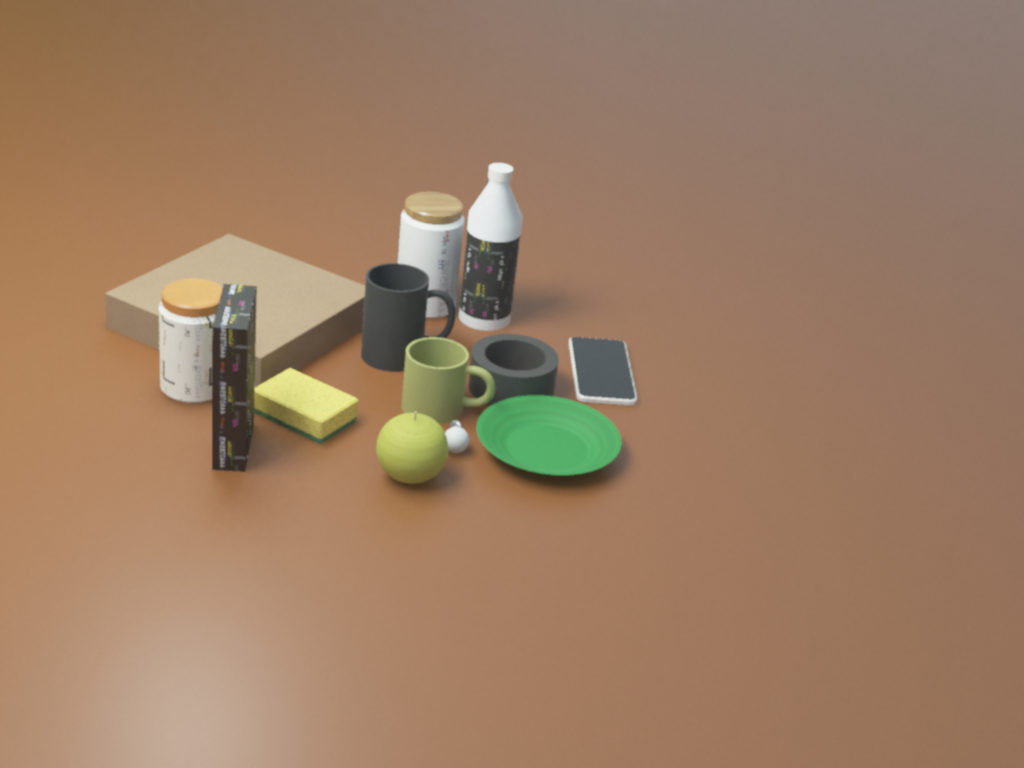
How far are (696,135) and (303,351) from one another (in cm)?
112.1

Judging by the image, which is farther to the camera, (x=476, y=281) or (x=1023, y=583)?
(x=476, y=281)

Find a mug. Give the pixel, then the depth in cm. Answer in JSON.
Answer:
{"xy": [440, 380], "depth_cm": 170.8}

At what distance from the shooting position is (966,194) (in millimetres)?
2559

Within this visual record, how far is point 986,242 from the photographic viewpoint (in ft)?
7.83

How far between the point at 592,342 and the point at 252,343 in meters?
0.51

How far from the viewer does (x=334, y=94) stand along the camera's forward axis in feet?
8.70

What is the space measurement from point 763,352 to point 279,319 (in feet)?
2.12

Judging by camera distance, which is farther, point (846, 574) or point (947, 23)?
point (947, 23)

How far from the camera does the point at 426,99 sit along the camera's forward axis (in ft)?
8.79

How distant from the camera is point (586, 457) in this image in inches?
67.06

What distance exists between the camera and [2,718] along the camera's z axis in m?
1.26

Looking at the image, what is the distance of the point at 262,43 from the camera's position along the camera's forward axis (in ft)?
9.36

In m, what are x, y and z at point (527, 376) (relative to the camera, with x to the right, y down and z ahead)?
(0.019, -0.009, 1.761)

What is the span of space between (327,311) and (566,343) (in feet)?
1.05

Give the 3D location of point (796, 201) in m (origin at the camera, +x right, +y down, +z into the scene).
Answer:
(0.472, -0.303, 2.449)

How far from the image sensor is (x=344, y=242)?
6.999 feet

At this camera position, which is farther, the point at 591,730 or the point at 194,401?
the point at 194,401
